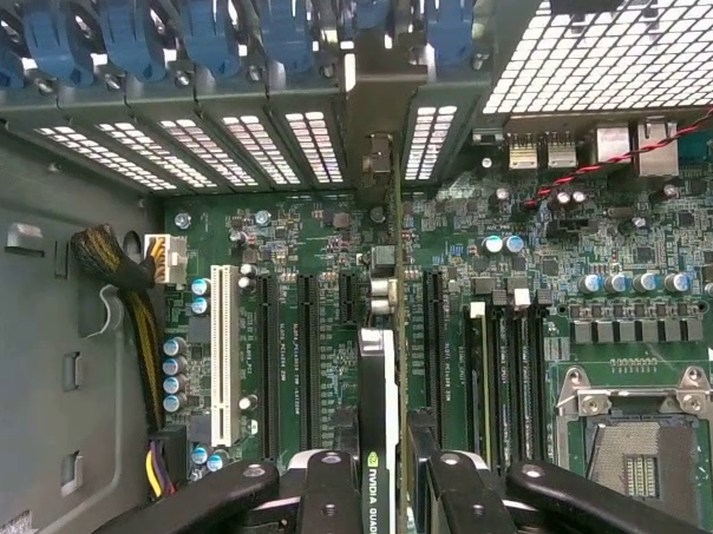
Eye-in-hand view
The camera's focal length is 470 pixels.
Camera distance of point x=589, y=305 (inches)? Answer: 8.9
Find the depth of point x=151, y=249. In inches, please. Answer: 8.4
Can you tell how far point x=655, y=430 is from the camera (inches)? Answer: 8.6
Checking: how far is point x=595, y=468 from my camera right now (inches)? Answer: 8.6
checking depth order, point x=365, y=325 or point x=534, y=13 nearer the camera? Answer: point x=534, y=13
I want to know how far point x=479, y=308 is from the camera. In inches, please. Answer: 8.2
